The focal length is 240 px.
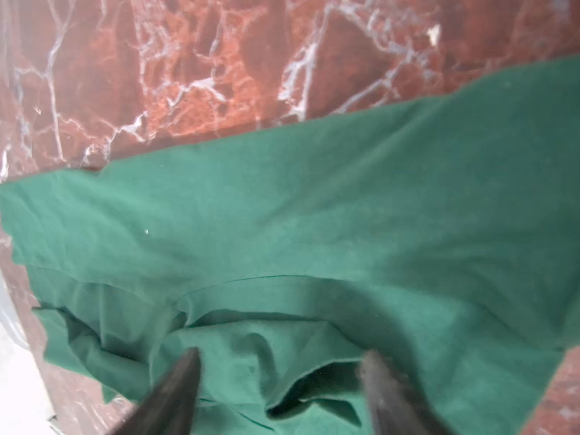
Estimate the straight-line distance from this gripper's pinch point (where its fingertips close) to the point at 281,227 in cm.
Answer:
6.8

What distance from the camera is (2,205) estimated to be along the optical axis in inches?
13.62

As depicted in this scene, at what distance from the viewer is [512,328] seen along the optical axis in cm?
10.5

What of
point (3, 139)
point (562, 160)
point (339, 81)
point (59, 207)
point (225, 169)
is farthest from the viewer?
point (3, 139)

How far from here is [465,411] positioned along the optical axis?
118mm

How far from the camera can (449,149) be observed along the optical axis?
10.2 cm

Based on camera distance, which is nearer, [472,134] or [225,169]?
[472,134]

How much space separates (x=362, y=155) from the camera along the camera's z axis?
0.119 m

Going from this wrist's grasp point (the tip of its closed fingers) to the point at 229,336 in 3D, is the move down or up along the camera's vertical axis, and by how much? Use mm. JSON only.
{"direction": "down", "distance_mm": 28}

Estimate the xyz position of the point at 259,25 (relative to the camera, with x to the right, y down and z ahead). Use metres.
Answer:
(-0.017, -0.097, 0.132)

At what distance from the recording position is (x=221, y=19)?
141 millimetres

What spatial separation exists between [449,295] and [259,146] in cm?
11.6

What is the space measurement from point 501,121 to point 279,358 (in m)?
0.159

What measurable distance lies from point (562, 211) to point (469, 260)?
33 millimetres

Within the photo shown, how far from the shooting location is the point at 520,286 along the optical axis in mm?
102

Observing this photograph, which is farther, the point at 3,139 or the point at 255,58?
the point at 3,139

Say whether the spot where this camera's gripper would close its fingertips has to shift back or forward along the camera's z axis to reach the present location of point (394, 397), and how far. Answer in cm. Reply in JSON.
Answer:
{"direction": "back", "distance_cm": 2.4}

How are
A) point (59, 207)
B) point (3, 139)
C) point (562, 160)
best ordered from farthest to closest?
point (3, 139)
point (59, 207)
point (562, 160)

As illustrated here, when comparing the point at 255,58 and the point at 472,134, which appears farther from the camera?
the point at 255,58

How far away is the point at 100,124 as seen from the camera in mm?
214

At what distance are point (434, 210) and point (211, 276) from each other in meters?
0.146

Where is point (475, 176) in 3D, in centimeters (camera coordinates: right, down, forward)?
(7.3, -1.5, 10.1)

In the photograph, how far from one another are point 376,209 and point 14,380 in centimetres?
85.9

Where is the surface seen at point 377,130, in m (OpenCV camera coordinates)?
(0.039, -0.037, 0.113)

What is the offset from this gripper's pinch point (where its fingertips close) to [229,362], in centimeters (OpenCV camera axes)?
(-3.8, 4.5, 7.8)

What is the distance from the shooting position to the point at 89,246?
249 mm

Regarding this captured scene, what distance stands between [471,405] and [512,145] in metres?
0.108
